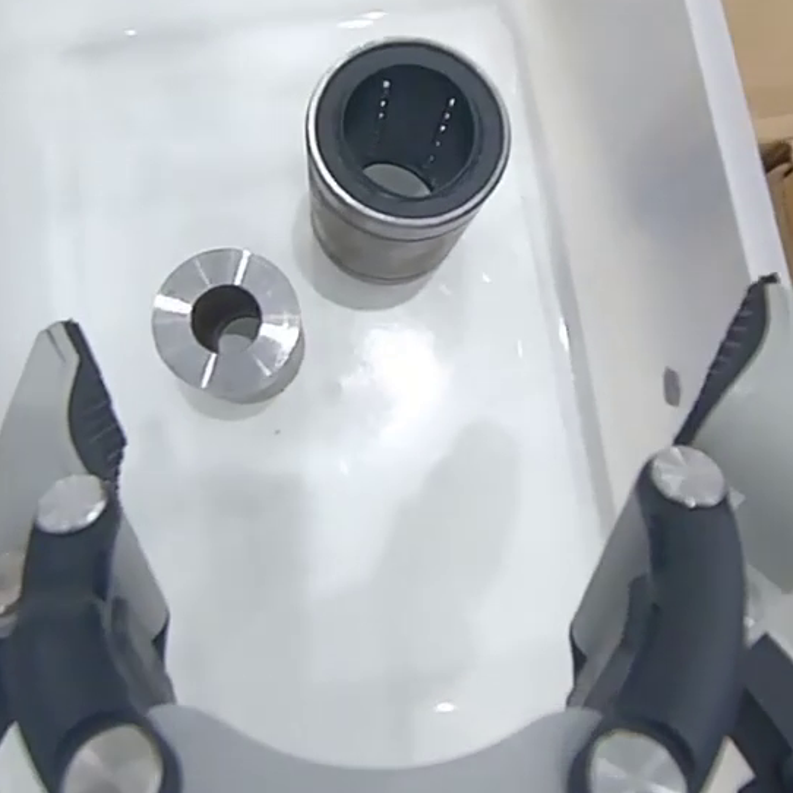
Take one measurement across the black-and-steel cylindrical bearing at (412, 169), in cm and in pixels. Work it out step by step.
Physical span ≈ 5.0 cm
Edges: (314, 101), (474, 213)
Span in pixels = sqrt((474 - 314)^2 + (213 - 101)^2) = 195 px
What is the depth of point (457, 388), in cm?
23.5
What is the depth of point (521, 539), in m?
0.228
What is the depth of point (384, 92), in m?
0.189
